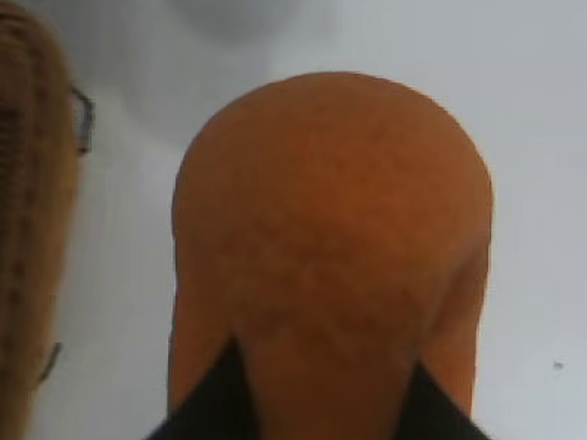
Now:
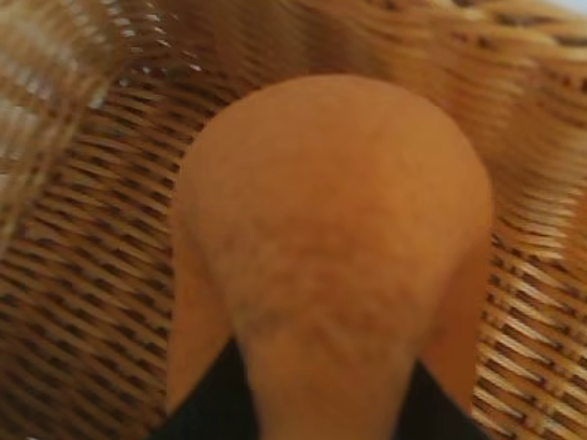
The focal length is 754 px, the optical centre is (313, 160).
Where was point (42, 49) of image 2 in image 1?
out of view
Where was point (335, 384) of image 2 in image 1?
moved
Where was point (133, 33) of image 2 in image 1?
out of view
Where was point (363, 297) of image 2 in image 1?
moved
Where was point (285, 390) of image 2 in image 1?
moved
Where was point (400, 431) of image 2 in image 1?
on the gripper
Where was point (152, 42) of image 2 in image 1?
out of view
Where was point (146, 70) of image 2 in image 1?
out of view
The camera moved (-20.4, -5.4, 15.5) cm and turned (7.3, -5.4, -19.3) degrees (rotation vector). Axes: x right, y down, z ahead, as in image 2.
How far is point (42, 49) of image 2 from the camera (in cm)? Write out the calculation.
In image 1: out of view, so can't triangulate
Estimated depth ≈ 26.2 cm
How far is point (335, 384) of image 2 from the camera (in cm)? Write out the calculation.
In image 1: it moved, so can't triangulate
Estimated depth ≈ 8.3 cm
